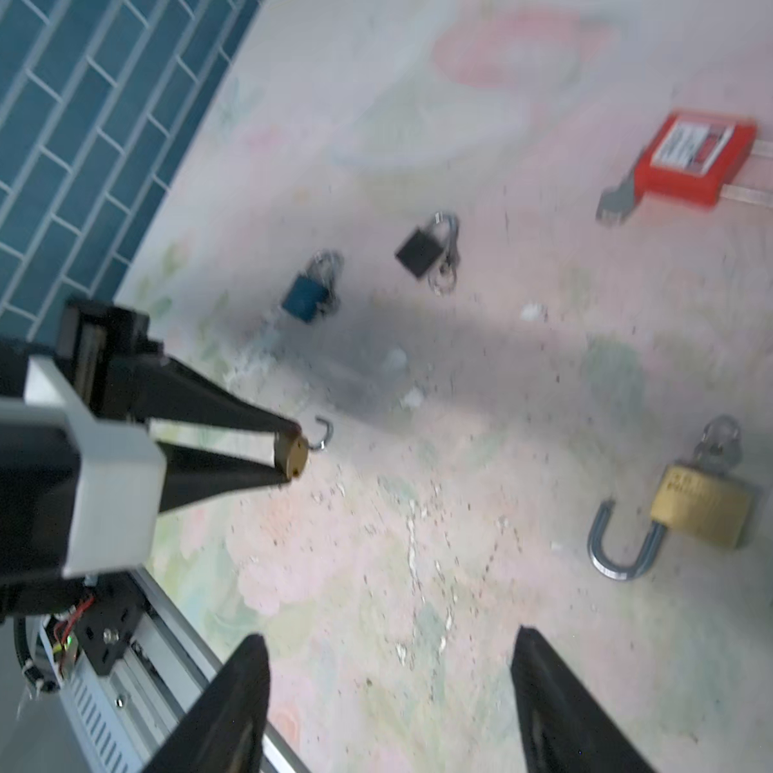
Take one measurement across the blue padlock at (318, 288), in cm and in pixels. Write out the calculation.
Actual size: about 6.8 cm
Endpoints: (300, 319), (340, 254)
Size in the image = sqrt((340 - 300)^2 + (319 - 254)^2) = 76 px
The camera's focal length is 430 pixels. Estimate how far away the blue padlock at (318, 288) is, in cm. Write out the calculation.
Distance from the camera = focal length * actual size / size in the image = 430 * 6.8 / 76 = 38.5 cm
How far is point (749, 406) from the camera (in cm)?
21.3
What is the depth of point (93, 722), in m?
0.374
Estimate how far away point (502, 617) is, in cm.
24.0
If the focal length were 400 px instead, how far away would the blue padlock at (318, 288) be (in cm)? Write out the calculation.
Distance from the camera = focal length * actual size / size in the image = 400 * 6.8 / 76 = 35.8 cm
